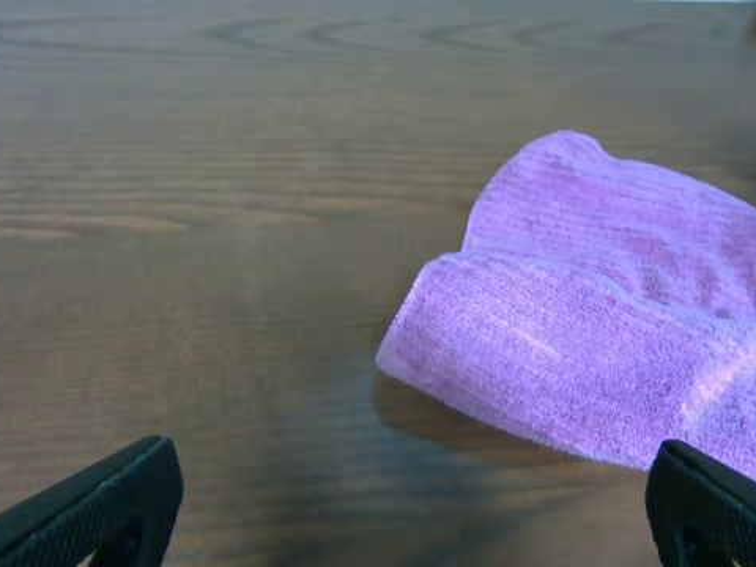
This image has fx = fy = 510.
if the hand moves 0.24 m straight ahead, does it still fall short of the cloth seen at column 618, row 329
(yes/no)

No.

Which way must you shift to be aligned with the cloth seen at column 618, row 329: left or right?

Right.

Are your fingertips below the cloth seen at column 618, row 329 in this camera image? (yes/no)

Yes.

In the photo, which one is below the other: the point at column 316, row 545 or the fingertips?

The point at column 316, row 545.

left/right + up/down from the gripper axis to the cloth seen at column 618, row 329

Right: 0.094 m, then down: 0.047 m.

